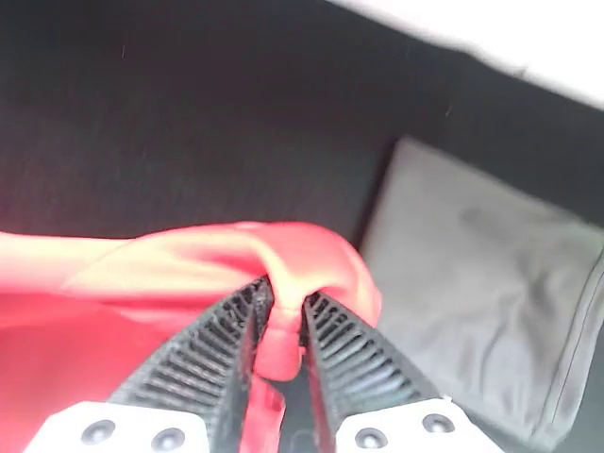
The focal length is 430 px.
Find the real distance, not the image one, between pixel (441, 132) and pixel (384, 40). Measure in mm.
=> I'd say 87 mm.
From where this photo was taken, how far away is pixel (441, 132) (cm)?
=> Somewhere near 33.3 cm.
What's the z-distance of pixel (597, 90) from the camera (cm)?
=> Estimated at 33.7 cm.
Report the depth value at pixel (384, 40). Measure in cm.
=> 34.3 cm from the camera.
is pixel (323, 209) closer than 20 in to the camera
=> yes
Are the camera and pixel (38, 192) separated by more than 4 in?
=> yes
